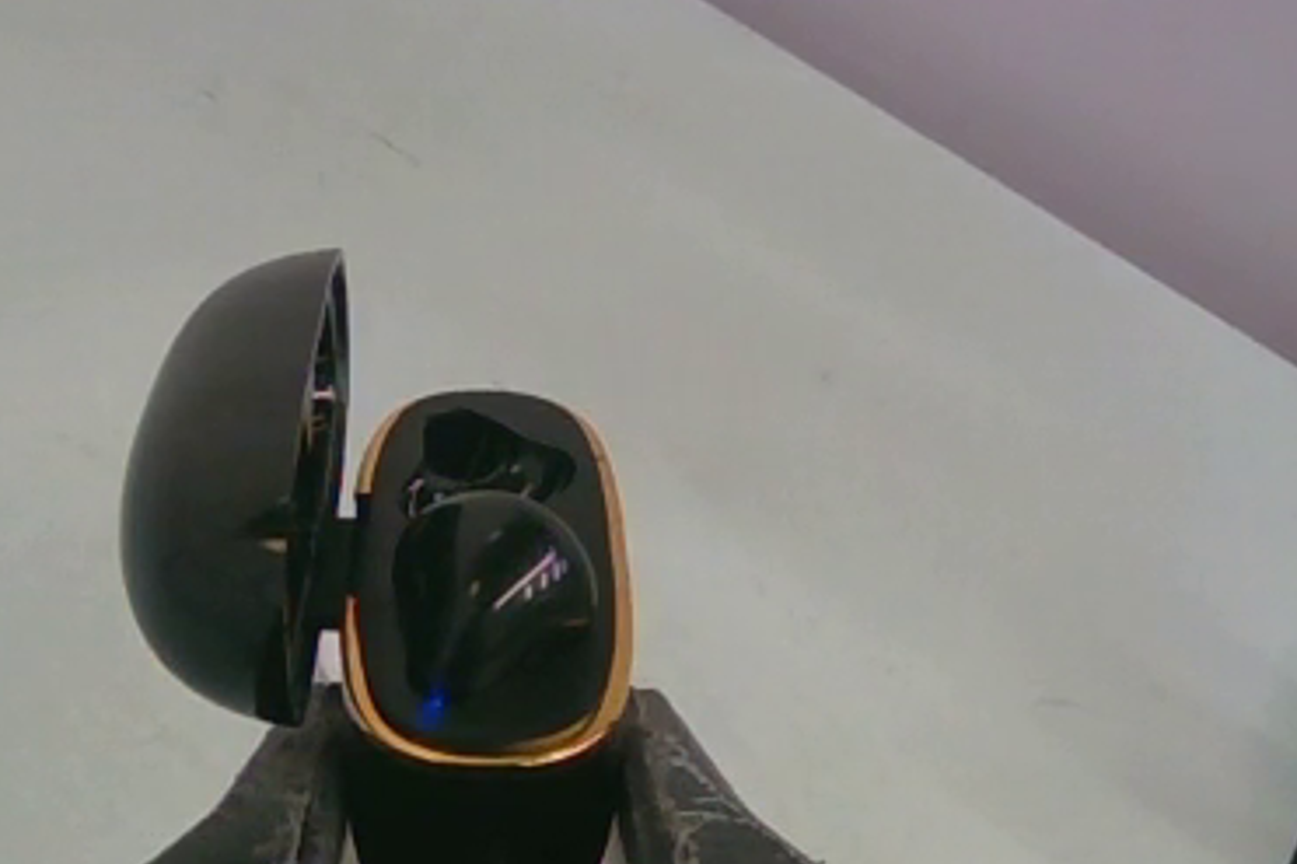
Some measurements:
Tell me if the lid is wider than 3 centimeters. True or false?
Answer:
false
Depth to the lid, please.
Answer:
The camera is 11 centimeters from the lid.
